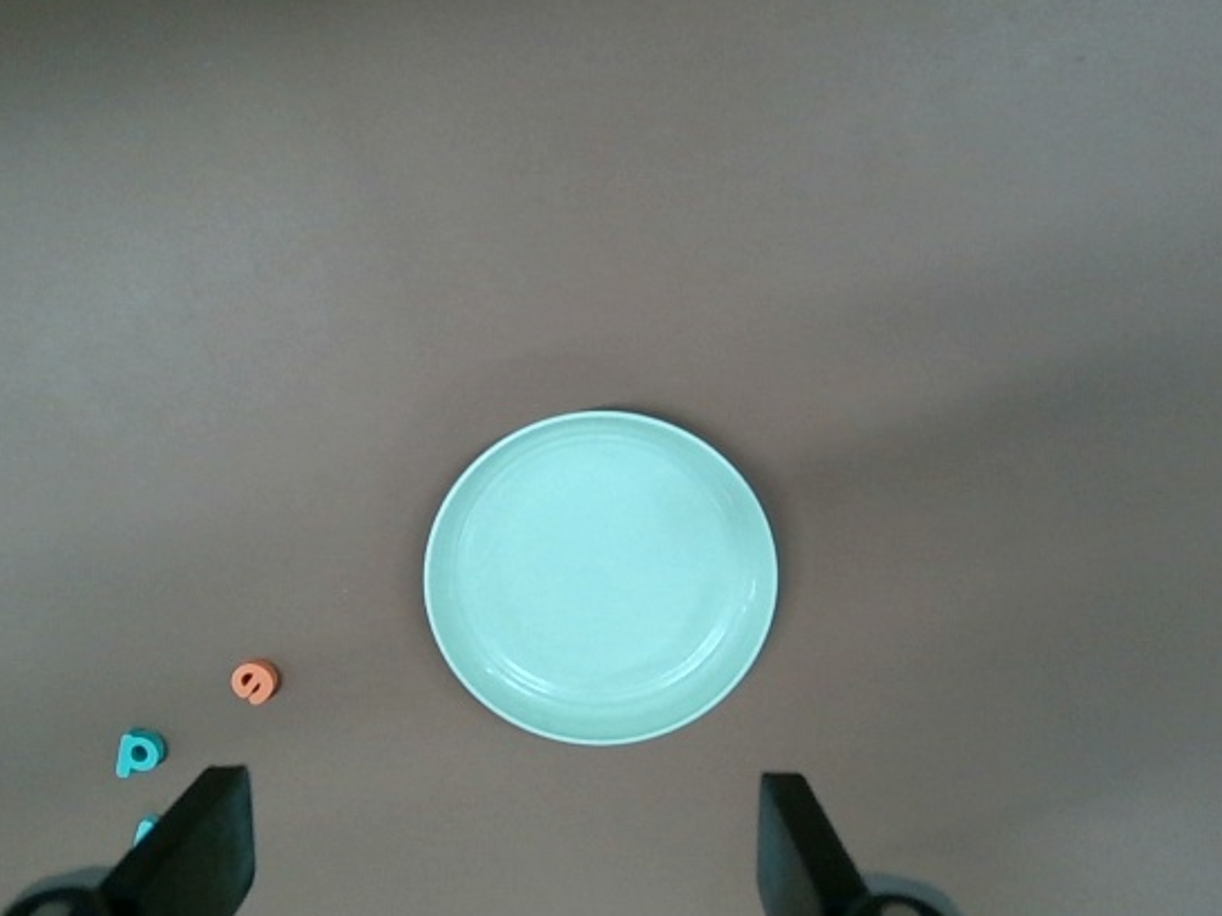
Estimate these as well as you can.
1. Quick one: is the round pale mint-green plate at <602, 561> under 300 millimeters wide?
Yes
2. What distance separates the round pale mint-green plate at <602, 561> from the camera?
Around 505 millimeters.
